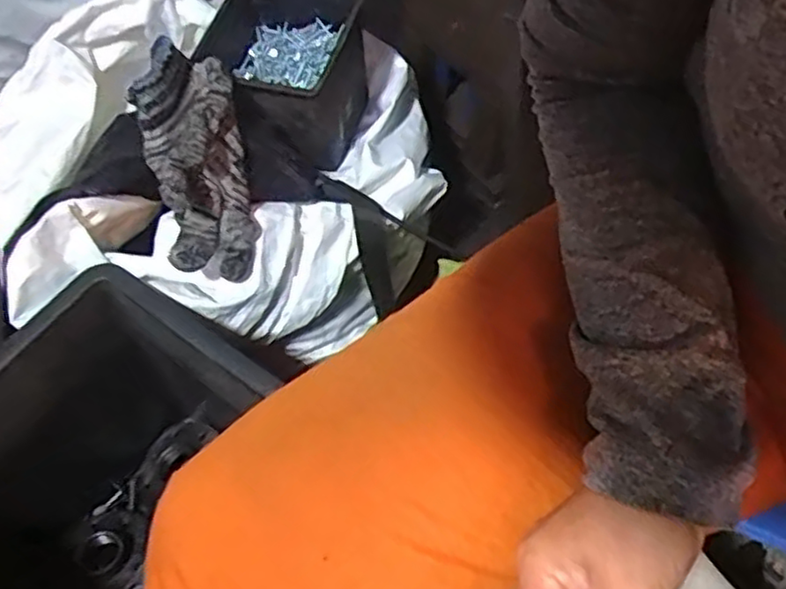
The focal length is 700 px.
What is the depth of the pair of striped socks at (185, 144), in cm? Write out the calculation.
Opposite edges: (176, 47), (220, 277)
Actual size ≈ 18.9 cm
Size in pixels = √((220 − 176)² + (277 − 47)²) = 234 px
Depth = focal length × actual size / size in pixels = 700 × 18.9 / 234 = 56.5 cm
